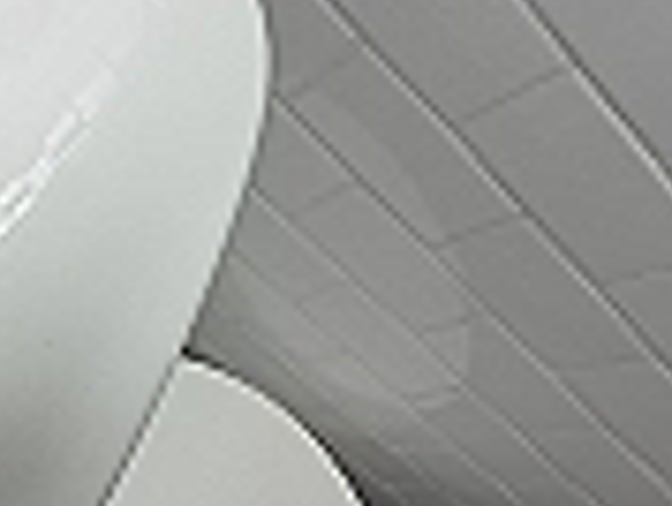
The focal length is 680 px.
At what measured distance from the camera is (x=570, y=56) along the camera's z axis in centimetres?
37.2

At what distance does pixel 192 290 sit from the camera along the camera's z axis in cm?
24.4

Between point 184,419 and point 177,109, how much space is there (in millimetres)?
449

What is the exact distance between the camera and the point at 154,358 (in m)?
0.22

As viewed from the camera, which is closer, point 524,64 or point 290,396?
point 524,64

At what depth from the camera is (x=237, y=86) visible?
28.6 centimetres

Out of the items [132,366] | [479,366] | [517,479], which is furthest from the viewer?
[517,479]

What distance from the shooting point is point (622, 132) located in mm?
393

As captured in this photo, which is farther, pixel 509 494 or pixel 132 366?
pixel 509 494

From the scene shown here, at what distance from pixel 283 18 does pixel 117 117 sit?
189 millimetres

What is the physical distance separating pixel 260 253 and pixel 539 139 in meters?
0.24

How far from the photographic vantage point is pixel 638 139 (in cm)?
39.4

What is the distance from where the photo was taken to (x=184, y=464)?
62.7 cm

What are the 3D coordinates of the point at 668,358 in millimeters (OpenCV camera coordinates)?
(226, 75, 512)

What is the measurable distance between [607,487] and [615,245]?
0.33 m

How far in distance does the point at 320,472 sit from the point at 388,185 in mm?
388

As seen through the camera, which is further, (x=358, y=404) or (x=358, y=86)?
(x=358, y=404)

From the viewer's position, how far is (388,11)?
0.38 m

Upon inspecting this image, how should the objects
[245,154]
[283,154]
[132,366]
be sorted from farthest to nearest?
[283,154] → [245,154] → [132,366]

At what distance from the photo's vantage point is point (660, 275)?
0.46 m

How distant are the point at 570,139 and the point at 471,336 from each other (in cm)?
20.3

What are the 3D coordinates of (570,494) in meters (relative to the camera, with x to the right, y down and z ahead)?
(0.228, 0.241, 0.708)

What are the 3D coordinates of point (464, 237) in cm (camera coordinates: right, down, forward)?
(8.5, -1.0, 48.4)
